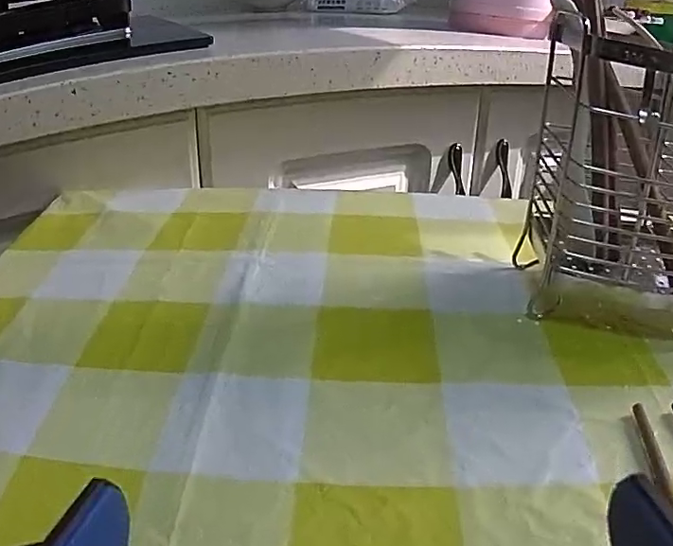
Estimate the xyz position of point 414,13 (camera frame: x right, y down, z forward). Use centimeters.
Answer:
(11.8, -41.4, 86.1)

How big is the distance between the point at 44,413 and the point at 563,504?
0.214m

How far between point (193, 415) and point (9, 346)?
4.69 inches

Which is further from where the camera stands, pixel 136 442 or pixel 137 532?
pixel 136 442

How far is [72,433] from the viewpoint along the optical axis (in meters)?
0.215

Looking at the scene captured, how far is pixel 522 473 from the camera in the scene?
0.199m

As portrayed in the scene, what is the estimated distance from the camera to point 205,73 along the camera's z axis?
17.01 inches

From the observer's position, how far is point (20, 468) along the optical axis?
0.646ft

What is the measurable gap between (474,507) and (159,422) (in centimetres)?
12.7

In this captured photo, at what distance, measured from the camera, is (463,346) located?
0.269 m

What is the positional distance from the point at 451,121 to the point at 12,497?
0.520 m

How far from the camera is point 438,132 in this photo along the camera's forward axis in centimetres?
58.5

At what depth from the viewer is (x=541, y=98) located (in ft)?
2.004

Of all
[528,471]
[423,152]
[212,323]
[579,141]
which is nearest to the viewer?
[528,471]

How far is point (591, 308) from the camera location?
0.286 metres

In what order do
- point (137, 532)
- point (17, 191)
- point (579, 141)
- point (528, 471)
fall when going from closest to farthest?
point (137, 532) < point (528, 471) < point (579, 141) < point (17, 191)

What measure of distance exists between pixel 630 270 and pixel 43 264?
1.122 ft

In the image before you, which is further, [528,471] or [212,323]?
[212,323]

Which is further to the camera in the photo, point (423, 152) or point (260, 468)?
point (423, 152)

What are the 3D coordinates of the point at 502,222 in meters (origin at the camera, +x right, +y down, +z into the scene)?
(0.114, -0.036, 0.393)

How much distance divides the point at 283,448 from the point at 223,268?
0.475 feet

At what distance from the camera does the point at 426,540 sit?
0.576 feet

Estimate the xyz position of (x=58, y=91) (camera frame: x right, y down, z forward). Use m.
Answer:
(-0.208, -0.138, 0.387)
